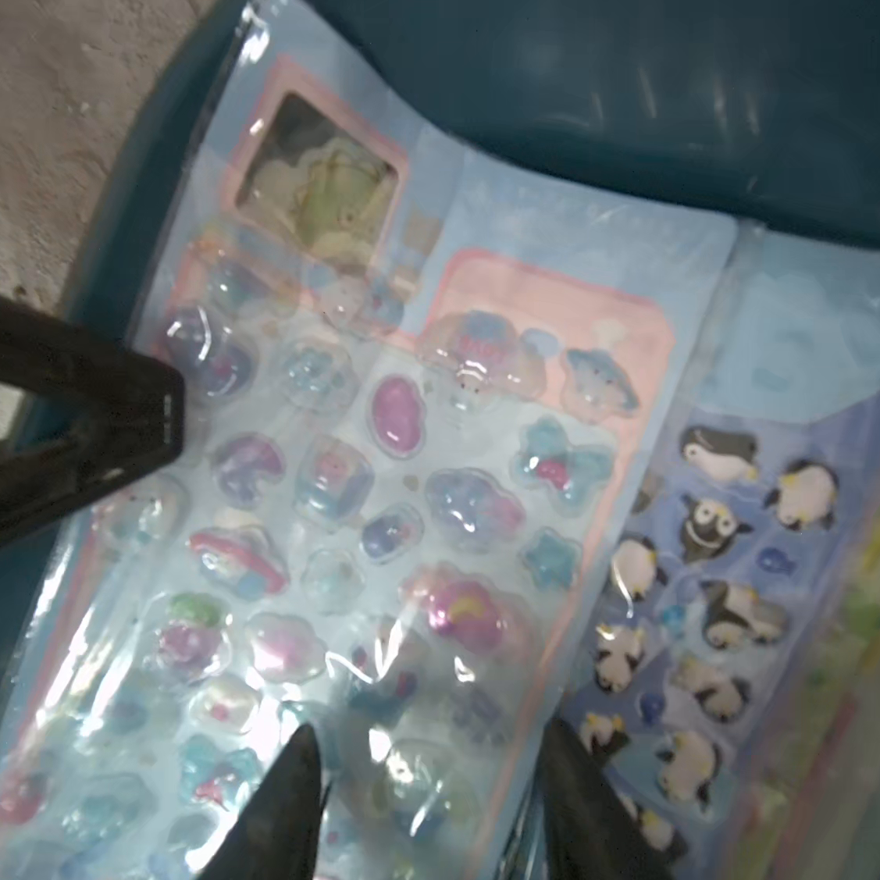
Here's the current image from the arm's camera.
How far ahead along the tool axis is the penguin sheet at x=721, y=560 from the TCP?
1.4 centimeters.
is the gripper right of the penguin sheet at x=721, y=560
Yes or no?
No.
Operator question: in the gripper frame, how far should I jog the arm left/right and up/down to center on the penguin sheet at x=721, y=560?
Right: 5.1 centimeters and up: 3.1 centimeters.
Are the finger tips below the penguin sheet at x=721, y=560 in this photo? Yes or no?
Yes.
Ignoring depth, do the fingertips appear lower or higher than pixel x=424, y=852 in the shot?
Higher.
